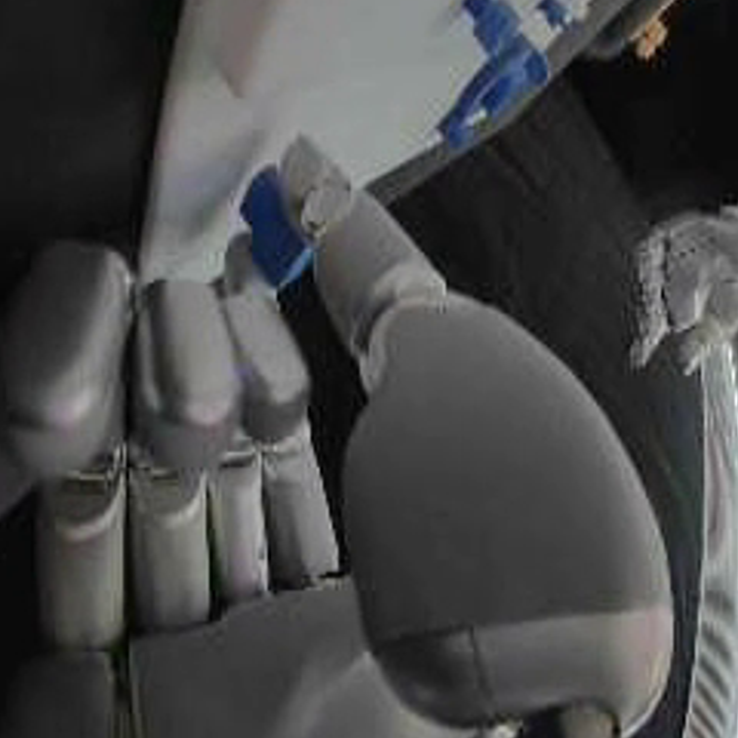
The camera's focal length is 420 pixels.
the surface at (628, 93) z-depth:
206.7 cm.
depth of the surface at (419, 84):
15.0 cm.
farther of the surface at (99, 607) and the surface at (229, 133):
The surface at (229, 133).
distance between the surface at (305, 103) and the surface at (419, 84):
6.4 cm.
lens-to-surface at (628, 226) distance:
198.4 cm.
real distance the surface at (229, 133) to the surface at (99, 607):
9.6 cm.
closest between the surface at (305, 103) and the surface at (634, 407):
The surface at (305, 103).
